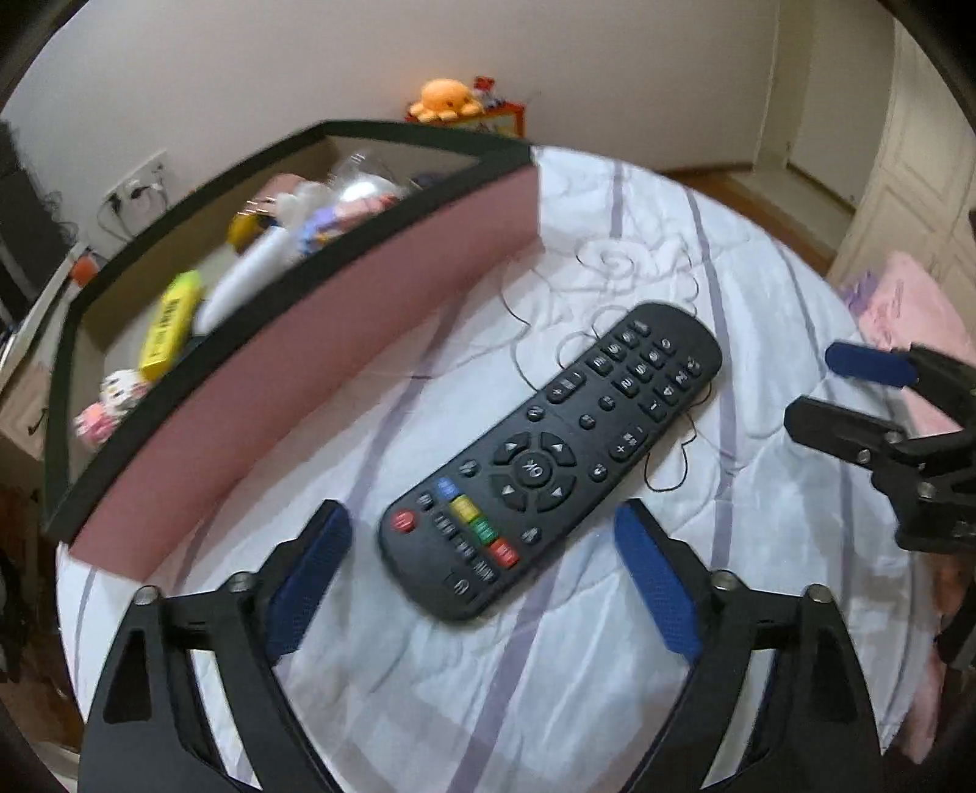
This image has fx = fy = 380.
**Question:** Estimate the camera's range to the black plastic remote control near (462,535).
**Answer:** 10.5 cm

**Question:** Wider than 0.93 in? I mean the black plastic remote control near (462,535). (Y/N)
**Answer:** Y

